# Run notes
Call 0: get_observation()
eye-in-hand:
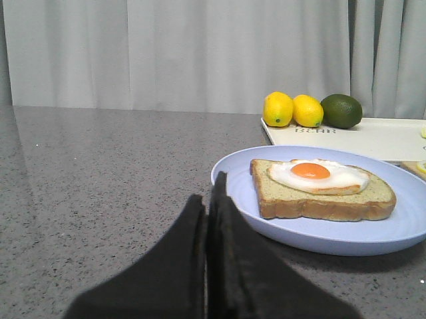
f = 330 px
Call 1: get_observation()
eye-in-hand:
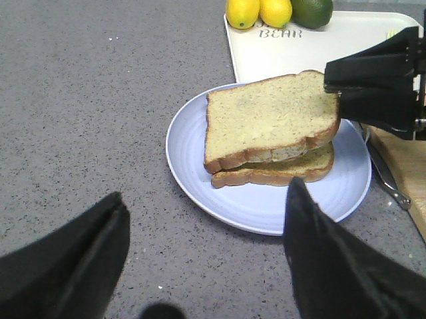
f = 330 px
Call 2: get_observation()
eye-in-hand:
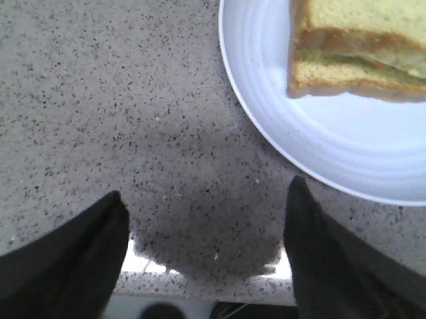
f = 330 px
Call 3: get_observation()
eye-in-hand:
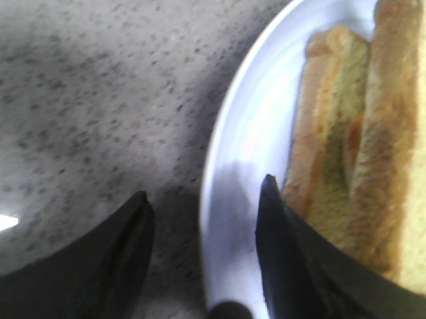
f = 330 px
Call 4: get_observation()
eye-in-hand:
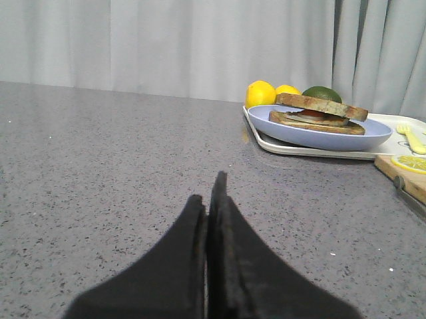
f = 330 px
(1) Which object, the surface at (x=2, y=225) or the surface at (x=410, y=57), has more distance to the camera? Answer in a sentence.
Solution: In this photo, of the surface at (x=2, y=225) and the surface at (x=410, y=57), the more distant one is the surface at (x=410, y=57).
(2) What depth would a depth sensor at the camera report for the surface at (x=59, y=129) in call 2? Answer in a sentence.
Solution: The depth of the surface at (x=59, y=129) in call 2 is 22.7 cm.
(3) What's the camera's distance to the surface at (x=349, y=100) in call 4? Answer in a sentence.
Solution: By my estimate, the surface at (x=349, y=100) in call 4 is 79.4 cm from the camera.
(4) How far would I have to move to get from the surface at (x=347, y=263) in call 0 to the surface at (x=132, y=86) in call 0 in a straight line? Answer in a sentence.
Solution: In the real scene, the surface at (x=347, y=263) in call 0 and the surface at (x=132, y=86) in call 0 are separated by 63.5 cm, point to point.
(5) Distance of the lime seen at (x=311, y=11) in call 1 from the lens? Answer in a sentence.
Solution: The lime seen at (x=311, y=11) in call 1 sits 57.8 cm from the camera.
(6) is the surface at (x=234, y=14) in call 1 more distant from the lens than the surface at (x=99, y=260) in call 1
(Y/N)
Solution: Y.
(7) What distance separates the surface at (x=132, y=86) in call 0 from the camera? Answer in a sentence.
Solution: Looking through the camera, the surface at (x=132, y=86) in call 0 is about 77.3 cm away.
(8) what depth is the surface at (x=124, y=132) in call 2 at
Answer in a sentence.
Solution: In camera coordinates, the surface at (x=124, y=132) in call 2 has a depth of 22.7 cm.
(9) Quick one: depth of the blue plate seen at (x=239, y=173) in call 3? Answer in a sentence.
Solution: Measured from the camera, the blue plate seen at (x=239, y=173) in call 3 is 14.7 cm away.
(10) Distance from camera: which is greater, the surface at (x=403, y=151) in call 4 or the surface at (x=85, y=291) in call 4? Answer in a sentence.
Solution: Of the surface at (x=403, y=151) in call 4 and the surface at (x=85, y=291) in call 4, the camera is farther from the surface at (x=403, y=151) in call 4.
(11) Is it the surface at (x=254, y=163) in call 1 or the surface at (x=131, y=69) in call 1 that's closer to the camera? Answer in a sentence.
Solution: Of the surface at (x=131, y=69) in call 1 and the surface at (x=254, y=163) in call 1, the one nearer the lens is the surface at (x=254, y=163) in call 1.
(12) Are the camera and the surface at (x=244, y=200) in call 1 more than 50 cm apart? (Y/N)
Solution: N.
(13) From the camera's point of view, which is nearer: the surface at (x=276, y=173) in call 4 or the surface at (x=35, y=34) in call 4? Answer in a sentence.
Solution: Looking at the surface at (x=276, y=173) in call 4 and the surface at (x=35, y=34) in call 4, what sits nearer the lens is the surface at (x=276, y=173) in call 4.
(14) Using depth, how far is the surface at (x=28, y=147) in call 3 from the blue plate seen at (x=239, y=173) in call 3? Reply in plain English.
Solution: Straight-line distance, the surface at (x=28, y=147) in call 3 to the blue plate seen at (x=239, y=173) in call 3: 8.5 cm.
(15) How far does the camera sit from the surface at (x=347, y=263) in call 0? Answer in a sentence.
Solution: The surface at (x=347, y=263) in call 0 lies at roughly 26.4 cm from the camera.
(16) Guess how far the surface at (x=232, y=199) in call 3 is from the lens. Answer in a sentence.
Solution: From where the picture was taken, the surface at (x=232, y=199) in call 3 is about 14.2 cm away.
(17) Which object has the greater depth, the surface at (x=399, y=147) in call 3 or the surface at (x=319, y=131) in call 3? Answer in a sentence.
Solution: Between the surface at (x=399, y=147) in call 3 and the surface at (x=319, y=131) in call 3, the greater distance from the camera belongs to the surface at (x=319, y=131) in call 3.
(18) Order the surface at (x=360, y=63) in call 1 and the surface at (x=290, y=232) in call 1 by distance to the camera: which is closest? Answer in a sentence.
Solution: From the camera's viewpoint, the closer of the surface at (x=360, y=63) in call 1 and the surface at (x=290, y=232) in call 1 is the surface at (x=290, y=232) in call 1.
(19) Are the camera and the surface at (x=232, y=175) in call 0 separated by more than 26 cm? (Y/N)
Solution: Y.
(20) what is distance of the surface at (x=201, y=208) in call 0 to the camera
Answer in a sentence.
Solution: The depth of the surface at (x=201, y=208) in call 0 is 11.1 cm.
